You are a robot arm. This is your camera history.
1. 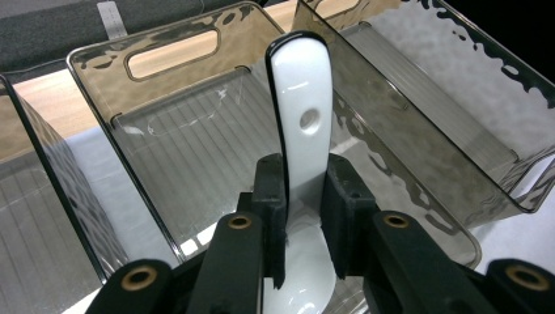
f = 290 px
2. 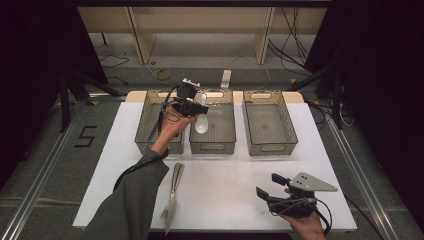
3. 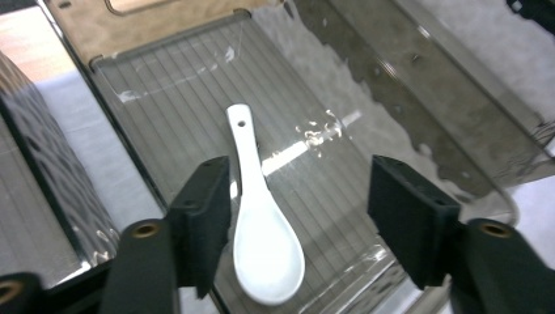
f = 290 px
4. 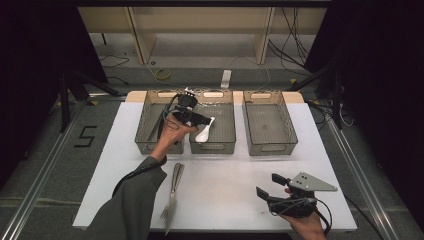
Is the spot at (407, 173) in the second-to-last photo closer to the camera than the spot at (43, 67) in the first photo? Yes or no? Yes
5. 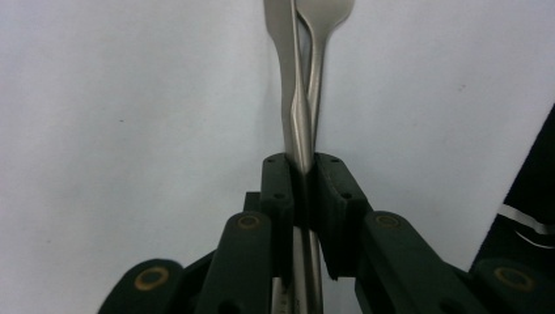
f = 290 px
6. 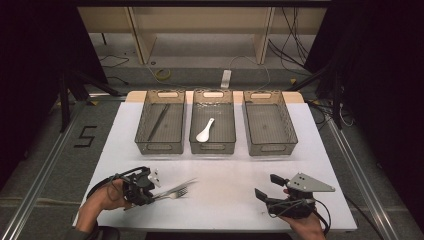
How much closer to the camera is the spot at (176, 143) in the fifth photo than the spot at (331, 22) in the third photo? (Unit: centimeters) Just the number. 8.4
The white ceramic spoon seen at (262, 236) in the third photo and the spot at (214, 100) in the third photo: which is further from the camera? spot at (214, 100) in the third photo
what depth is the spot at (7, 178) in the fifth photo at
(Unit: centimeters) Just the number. 11.2
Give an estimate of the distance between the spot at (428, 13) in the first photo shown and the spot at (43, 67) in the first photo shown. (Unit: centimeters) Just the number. 127.5
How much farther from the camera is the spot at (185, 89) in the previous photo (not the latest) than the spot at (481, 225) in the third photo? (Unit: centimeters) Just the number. 4.1
